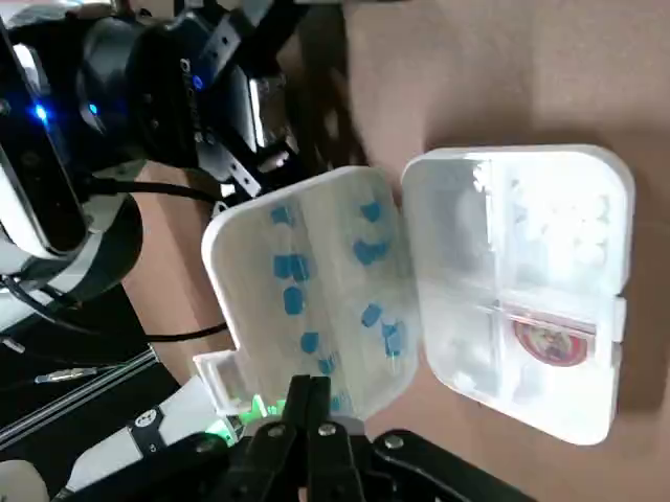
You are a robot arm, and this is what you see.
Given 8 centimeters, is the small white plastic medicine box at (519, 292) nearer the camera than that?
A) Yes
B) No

B

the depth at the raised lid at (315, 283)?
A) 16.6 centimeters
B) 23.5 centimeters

A

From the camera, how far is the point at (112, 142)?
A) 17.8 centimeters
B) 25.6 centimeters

A

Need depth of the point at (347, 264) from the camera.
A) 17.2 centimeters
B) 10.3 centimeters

A

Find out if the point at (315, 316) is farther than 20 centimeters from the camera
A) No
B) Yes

A

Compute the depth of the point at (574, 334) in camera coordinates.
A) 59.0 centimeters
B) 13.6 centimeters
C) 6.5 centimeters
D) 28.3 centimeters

B

